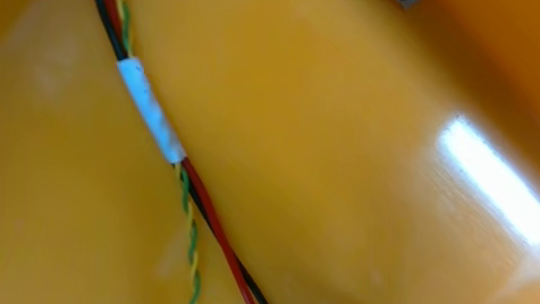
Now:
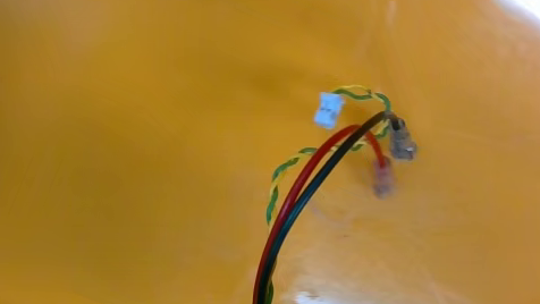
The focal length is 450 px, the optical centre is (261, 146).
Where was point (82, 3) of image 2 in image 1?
[66, 231]
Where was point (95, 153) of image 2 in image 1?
out of view
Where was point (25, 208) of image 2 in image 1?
out of view
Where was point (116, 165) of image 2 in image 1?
out of view
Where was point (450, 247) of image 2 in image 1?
out of view
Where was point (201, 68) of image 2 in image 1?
out of view
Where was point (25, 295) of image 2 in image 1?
out of view
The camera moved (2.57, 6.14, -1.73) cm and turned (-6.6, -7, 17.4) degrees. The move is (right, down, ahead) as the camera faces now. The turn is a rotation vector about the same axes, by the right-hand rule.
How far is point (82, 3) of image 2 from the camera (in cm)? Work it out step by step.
Match in image 1: (66, 231)
Lens distortion: small
Without the rotation = (66, 231) rotated by (6.6, 7, -17.4) degrees = (155, 220)
Disparity in y = 220 - 3 = 217 px
Pixels from centre = 220 - 146 = 74 px
Depth = (focal length * move down - pixels from centre * move ahead) / disparity = (450 * 6.14 - 74 * (-1.73)) / 217 = (2763 - (-128.02)) / 217 = 2891.02 / 217 = 13.3 cm
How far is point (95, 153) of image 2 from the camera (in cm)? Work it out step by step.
Match in image 1: out of view, so can't triangulate
Depth by eye ~ 15.0 cm
